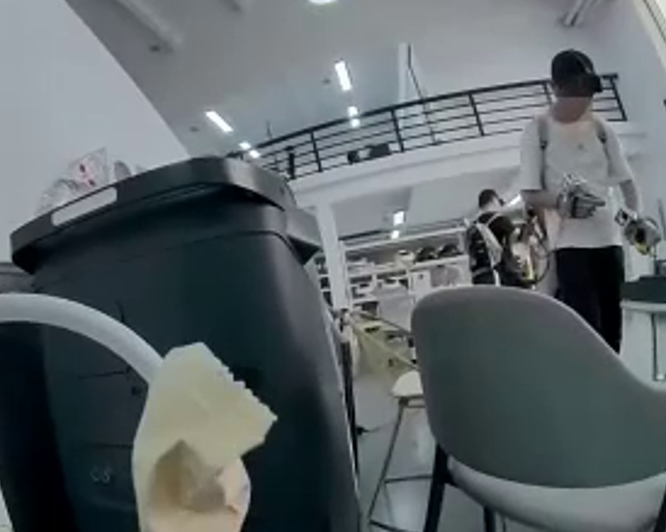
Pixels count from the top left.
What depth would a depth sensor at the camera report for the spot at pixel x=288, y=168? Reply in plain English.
Its depth is about 6.11 m.
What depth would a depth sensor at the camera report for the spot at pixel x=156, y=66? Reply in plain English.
Its depth is about 5.03 m.
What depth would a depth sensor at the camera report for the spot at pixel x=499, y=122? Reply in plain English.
Its depth is about 5.41 m.
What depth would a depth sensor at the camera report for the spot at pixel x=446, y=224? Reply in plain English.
Its depth is about 6.28 m.
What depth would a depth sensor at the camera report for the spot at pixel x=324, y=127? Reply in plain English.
Its depth is about 6.07 m.
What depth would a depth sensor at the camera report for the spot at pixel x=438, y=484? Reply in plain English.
Its depth is about 0.77 m.
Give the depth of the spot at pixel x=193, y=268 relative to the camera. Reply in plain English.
Roughly 0.52 m from the viewpoint.
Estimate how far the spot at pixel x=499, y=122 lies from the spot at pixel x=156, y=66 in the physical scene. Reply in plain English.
About 4.93 m.
